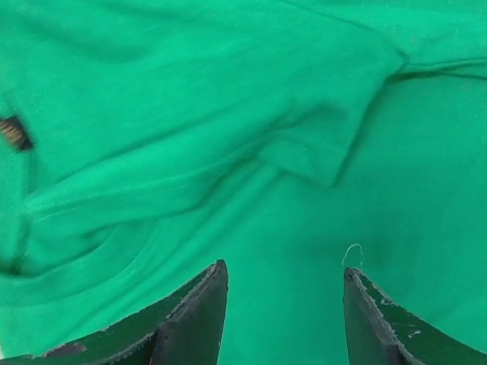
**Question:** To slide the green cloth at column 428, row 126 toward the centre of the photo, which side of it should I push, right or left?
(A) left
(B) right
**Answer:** B

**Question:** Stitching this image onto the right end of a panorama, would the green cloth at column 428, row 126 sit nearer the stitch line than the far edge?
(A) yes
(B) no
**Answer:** B

